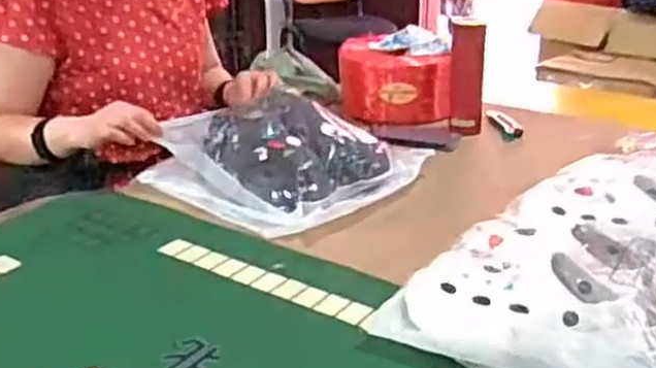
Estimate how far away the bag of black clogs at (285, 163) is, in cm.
123.6
